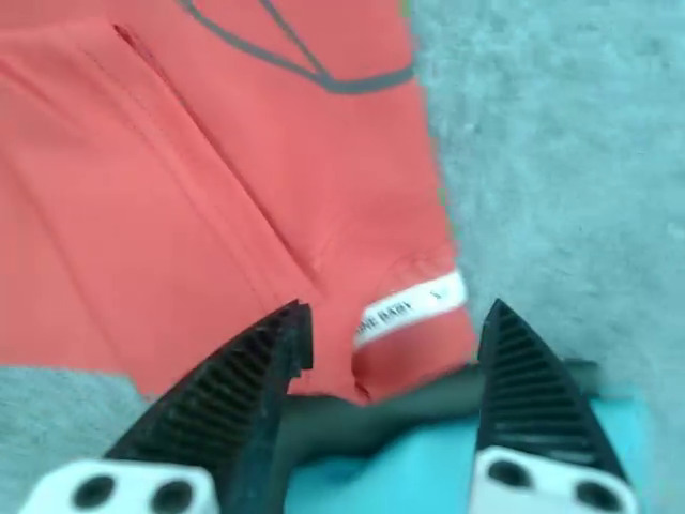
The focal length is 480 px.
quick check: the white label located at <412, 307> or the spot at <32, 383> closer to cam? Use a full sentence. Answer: Measured from the camera, the closer of the white label located at <412, 307> and the spot at <32, 383> is the white label located at <412, 307>.
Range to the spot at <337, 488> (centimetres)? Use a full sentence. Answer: The depth of the spot at <337, 488> is 17.5 cm.
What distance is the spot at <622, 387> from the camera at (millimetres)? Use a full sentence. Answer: Seen from the camera, the spot at <622, 387> lies at a depth of 197 mm.
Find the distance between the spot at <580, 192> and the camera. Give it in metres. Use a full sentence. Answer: The depth of the spot at <580, 192> is 0.162 m.
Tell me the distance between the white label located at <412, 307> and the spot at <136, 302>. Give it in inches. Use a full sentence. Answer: The 3D distance between the white label located at <412, 307> and the spot at <136, 302> comes to 4.2 in.
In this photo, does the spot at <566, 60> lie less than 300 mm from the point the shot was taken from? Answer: Yep.
